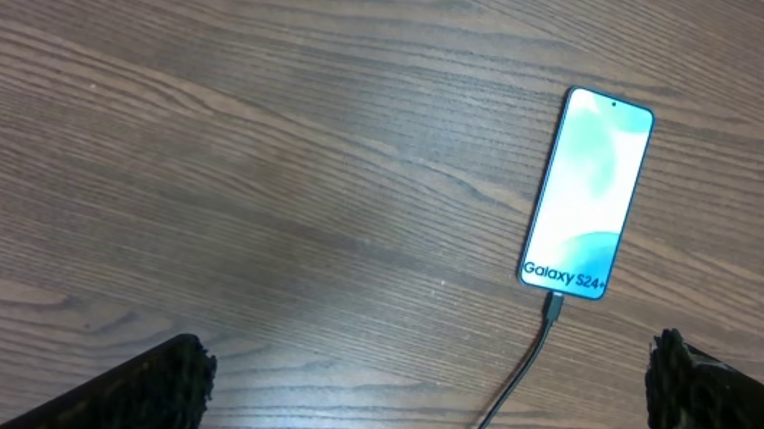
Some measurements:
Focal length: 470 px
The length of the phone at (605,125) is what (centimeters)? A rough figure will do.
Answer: approximately 16 cm
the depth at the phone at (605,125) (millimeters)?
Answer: approximately 361 mm
